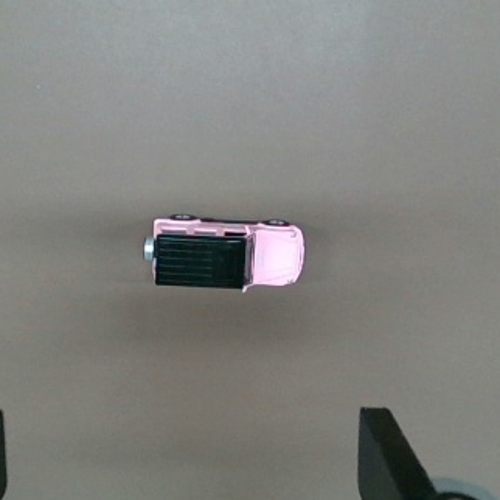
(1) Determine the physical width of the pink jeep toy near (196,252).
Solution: 5.1 centimeters
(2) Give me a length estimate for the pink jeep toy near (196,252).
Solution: 12.7 centimeters
